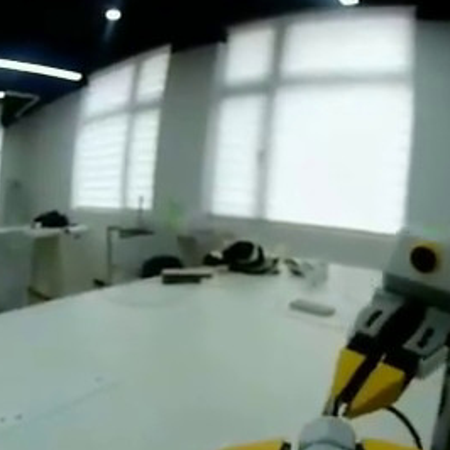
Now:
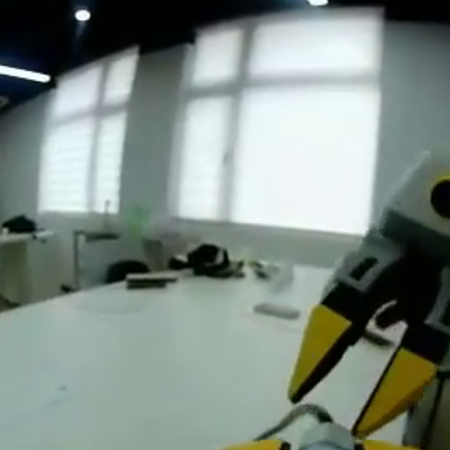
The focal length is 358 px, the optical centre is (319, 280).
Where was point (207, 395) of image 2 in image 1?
[242, 388]
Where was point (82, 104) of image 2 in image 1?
[114, 101]
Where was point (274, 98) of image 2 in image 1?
[308, 97]
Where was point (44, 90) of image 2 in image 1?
[76, 88]
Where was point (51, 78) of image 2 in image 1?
[83, 76]
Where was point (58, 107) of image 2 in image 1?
[90, 105]
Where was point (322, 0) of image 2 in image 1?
[353, 0]
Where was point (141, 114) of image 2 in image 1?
[174, 111]
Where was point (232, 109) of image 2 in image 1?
[266, 107]
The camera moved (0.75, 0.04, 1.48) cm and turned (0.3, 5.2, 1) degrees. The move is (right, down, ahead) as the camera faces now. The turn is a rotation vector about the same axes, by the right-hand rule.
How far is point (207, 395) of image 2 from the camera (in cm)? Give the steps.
In image 1: (242, 388)
Lens distortion: too large to triangulate
Depth by eye ≈ 62.6 cm
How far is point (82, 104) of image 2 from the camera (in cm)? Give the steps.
In image 1: (114, 101)
Lens distortion: too large to triangulate
Depth by eye ≈ 291.4 cm
